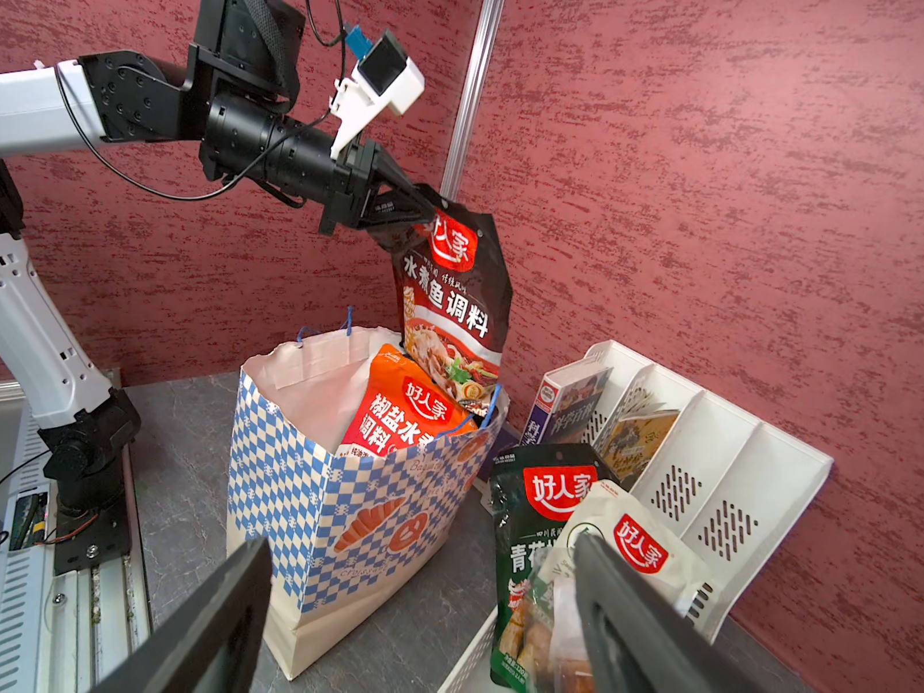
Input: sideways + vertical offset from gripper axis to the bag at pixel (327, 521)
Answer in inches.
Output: 3.0in to the left, 7.2in down
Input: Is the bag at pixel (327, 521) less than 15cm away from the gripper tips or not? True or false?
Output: false
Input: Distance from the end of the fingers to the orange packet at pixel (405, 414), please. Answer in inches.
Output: 17.7in
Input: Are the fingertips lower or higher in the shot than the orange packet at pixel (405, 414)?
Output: lower
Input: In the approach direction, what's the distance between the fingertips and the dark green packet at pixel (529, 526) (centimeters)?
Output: 25.0cm
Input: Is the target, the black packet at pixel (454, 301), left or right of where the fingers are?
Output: right
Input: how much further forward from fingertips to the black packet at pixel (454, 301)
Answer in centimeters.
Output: 33.0cm
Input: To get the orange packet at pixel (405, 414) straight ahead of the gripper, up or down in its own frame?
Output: down
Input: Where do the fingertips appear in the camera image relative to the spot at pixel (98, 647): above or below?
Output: above
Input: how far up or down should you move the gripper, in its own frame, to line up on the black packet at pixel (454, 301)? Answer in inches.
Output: 2.6in down
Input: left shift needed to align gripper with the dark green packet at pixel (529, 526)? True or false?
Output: false
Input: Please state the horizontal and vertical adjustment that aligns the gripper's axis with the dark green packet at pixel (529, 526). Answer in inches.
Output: 5.0in to the right, 11.6in down
